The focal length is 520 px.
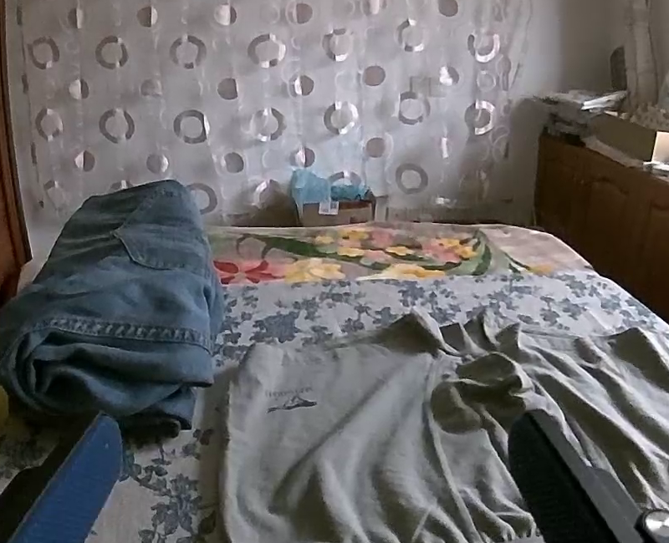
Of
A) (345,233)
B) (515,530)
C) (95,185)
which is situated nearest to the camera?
(515,530)

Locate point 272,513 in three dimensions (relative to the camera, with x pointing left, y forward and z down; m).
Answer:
(0.038, 0.300, 0.152)

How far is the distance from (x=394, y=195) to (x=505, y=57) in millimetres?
833

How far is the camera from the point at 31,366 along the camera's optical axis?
11.59 inches

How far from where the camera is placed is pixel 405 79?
2.12 meters

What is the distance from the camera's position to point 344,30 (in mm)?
2014

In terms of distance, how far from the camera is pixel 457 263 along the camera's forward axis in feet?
4.52

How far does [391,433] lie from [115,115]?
2.05 metres

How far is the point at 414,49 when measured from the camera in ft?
6.81

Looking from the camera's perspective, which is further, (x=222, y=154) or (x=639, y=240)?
(x=222, y=154)

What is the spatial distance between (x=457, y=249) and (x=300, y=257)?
46.4cm

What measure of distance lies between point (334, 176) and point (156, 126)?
31.52 inches

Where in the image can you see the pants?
(460, 455)

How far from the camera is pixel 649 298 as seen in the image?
1643 mm

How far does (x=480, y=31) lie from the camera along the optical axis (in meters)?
2.07

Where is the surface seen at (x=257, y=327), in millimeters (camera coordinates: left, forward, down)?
(78, 520, 56)

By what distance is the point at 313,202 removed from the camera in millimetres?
2085

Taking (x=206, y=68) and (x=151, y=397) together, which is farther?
(x=206, y=68)
